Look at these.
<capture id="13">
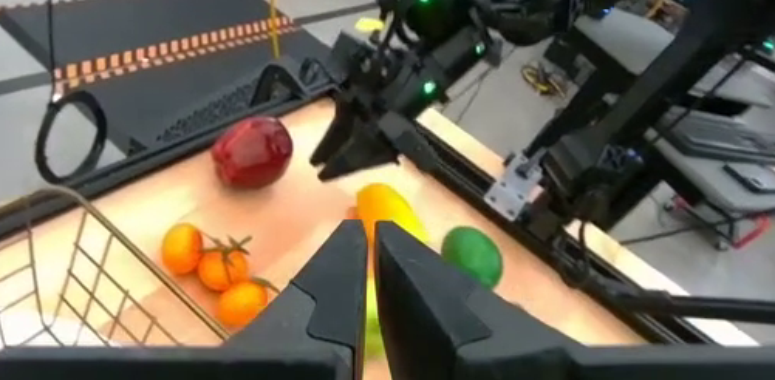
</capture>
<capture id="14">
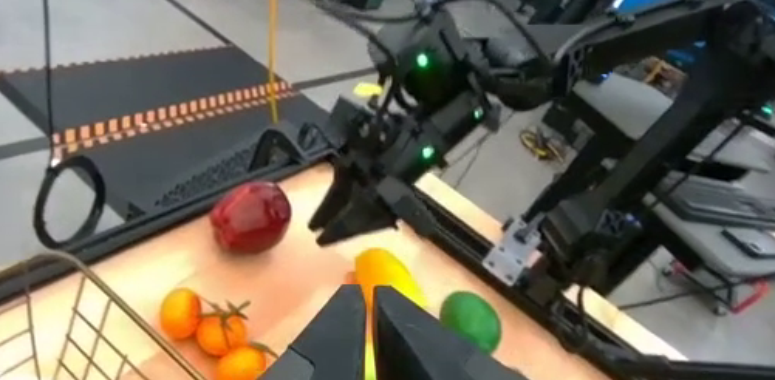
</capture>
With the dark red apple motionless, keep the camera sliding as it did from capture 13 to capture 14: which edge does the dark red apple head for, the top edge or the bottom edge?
The bottom edge
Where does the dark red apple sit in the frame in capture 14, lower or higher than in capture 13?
Lower
